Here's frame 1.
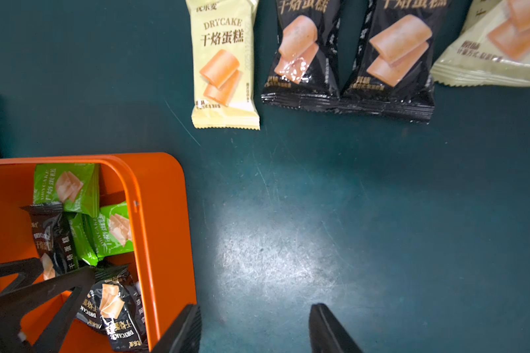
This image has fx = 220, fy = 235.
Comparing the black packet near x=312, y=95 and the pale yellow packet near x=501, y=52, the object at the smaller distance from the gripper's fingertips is the black packet.
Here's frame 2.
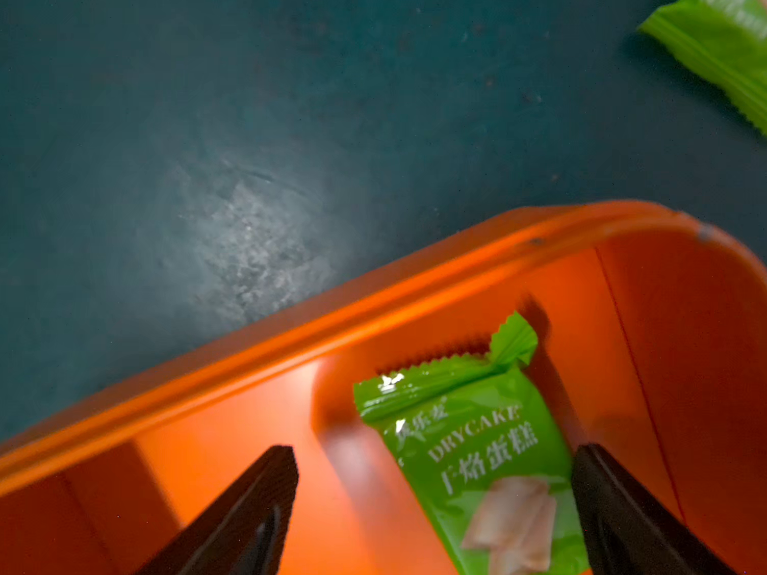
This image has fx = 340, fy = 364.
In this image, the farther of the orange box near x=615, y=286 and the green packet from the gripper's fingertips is the orange box.
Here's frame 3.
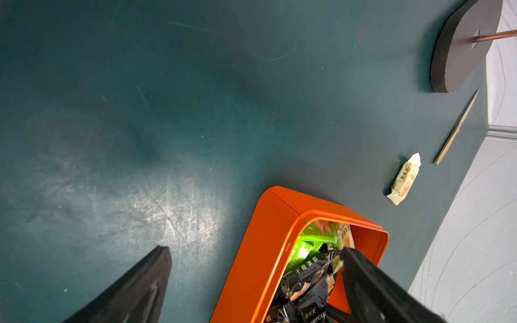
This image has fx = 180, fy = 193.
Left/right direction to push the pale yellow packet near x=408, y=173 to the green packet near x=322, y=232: left.
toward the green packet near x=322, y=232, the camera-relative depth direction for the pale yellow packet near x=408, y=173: closer
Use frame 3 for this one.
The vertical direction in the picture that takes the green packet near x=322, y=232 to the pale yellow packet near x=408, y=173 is up.
